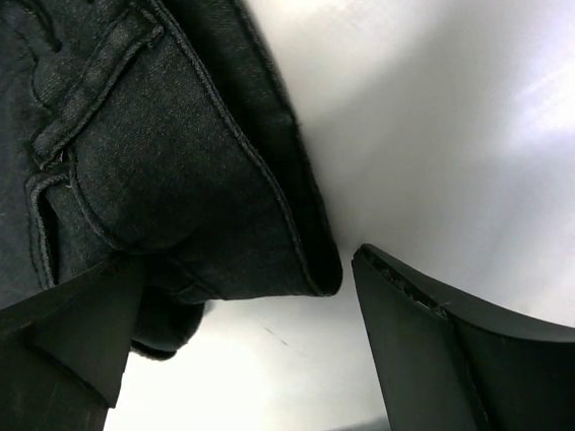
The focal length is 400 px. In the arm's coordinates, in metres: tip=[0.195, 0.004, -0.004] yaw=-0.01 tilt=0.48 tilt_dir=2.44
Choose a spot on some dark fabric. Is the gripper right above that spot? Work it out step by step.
Dark fabric: at (85, 141)
Where the gripper would land: (246, 252)
Offset right in the picture ≈ -0.045 m
Offset up in the picture ≈ 0.047 m
Picture right, in the arm's axes = (cos(yaw), sin(yaw)) = (cos(-0.01), sin(-0.01)) = (1.000, -0.010)
Picture up, in the arm's axes = (-sin(yaw), cos(yaw)) = (0.010, 1.000)
Move = offset right × picture right + offset up × picture up = -0.045 × (1.000, -0.010) + 0.047 × (0.010, 1.000) = (-0.045, 0.047) m
Target = tip + move = (0.195, 0.004) + (-0.045, 0.047) = (0.150, 0.051) m
Distance to move = √((-0.045)² + 0.047²) = 0.065 m
Lined up (within 0.02 m)? 0.065 ≥ 0.02, so no
